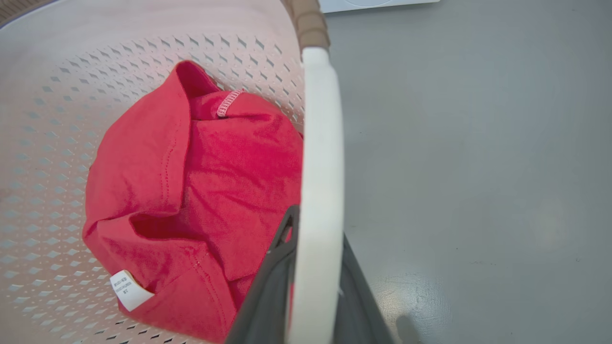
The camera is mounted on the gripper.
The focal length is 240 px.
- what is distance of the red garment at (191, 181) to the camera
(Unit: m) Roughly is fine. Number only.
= 0.16
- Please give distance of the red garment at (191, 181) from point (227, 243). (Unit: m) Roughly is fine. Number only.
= 0.05
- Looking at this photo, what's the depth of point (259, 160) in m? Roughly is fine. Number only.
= 0.16
